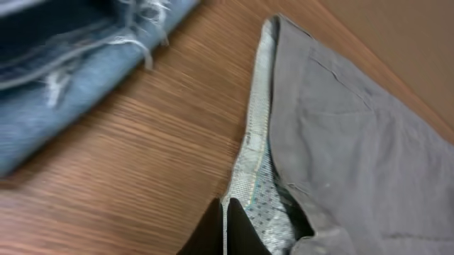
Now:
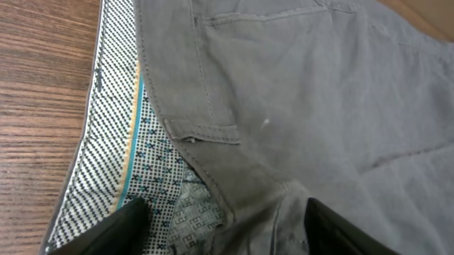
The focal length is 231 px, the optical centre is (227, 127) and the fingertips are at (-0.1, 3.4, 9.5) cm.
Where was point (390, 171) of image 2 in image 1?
[404, 244]
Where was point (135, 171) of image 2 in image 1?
[256, 195]
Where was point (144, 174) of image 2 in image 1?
[259, 198]
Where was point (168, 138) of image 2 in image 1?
[273, 180]
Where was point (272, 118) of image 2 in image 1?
[330, 184]
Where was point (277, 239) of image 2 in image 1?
out of view
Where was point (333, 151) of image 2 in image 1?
[364, 217]
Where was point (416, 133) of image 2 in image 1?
[428, 223]
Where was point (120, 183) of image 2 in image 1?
[249, 200]
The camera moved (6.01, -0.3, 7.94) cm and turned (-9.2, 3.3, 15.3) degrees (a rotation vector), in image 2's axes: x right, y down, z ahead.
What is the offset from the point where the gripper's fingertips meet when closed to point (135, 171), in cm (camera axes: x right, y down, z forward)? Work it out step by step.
Match in image 1: (256, 195)
Lens distortion: small
With the camera's turn undone = (256, 195) rotated by (9.2, -3.3, -15.3) degrees = (253, 148)
Parallax in x = 253 - 135 = 118 px
Pixels from centre = 253 - 227 = 26 px
Depth = (focal length * move right - pixels from centre * move ahead) / parallax = (231 * 6.01 - 26 * 7.94) / 118 = (1388.31 - 206.44) / 118 = 1181.87 / 118 = 10.0 cm
Right of the camera = (x - centre x) * depth / focal length = (135 - 227) * 10.0 / 231 = -4.0 cm
Down from the camera = (y - centre y) * depth / focal length = (171 - 127) * 10.0 / 231 = 1.9 cm
From the fingertips = (right, down, depth) - fingertips = (-4.0, 1.9, 10.0) - (-0.1, 3.4, 9.5) = (-3.9, -1.5, 0.5) cm
Between the fingers? maybe
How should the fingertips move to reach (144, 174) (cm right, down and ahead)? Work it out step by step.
Match in image 1: (259, 198)
Lens distortion: small
With the camera's turn undone = (259, 198) rotated by (9.2, -3.3, -15.3) degrees = (257, 150)
Parallax in x = 257 - 144 = 113 px
Pixels from centre = 257 - 227 = 30 px
Depth = (focal length * move right - pixels from centre * move ahead) / parallax = (231 * 6.01 - 30 * 7.94) / 113 = (1388.31 - 238.2) / 113 = 1150.11 / 113 = 10.2 cm
Right of the camera = (x - centre x) * depth / focal length = (144 - 227) * 10.2 / 231 = -3.7 cm
Down from the camera = (y - centre y) * depth / focal length = (174 - 127) * 10.2 / 231 = 2.1 cm
From the fingertips = (right, down, depth) - fingertips = (-3.7, 2.1, 10.2) - (-0.1, 3.4, 9.5) = (-3.6, -1.3, 0.7) cm
Between the fingers? maybe
